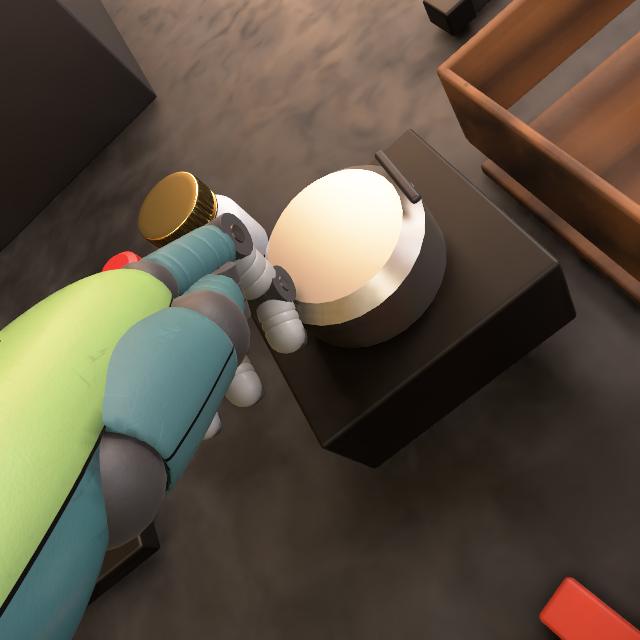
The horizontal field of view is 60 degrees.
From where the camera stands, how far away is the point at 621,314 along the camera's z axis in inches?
9.64

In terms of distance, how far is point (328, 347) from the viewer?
224 mm

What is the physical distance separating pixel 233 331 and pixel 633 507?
0.598ft

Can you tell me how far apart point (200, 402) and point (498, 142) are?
195 mm

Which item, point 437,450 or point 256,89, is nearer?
point 437,450

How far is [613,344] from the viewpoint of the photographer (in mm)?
242

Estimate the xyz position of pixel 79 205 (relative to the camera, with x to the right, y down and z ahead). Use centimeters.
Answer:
(-22.7, -10.8, 51.8)

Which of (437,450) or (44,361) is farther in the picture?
(437,450)

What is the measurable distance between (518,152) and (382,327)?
0.100 metres

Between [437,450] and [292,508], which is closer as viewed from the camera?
[437,450]

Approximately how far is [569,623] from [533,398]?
0.294ft

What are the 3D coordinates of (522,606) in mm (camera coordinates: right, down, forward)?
(82, 115, 222)

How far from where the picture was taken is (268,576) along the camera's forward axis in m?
0.281

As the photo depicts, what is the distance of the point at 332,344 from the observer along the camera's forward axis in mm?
219

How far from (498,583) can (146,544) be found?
0.185m

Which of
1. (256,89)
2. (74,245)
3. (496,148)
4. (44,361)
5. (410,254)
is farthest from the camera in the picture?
(74,245)

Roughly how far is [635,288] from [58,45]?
1.535 ft

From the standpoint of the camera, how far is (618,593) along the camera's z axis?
20.8 cm

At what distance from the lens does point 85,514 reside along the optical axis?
8.1cm

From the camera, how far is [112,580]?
31.0cm

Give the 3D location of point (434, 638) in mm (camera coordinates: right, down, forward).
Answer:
(48, 135, 233)

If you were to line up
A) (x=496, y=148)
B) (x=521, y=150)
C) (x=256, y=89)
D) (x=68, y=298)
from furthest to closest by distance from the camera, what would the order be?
(x=256, y=89) > (x=496, y=148) > (x=521, y=150) > (x=68, y=298)

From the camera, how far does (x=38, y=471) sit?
78 mm
